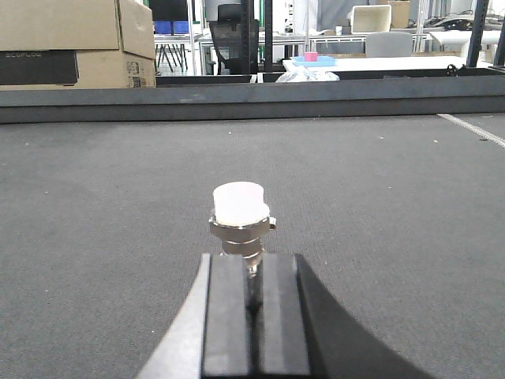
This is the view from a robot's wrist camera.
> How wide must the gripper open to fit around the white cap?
38mm
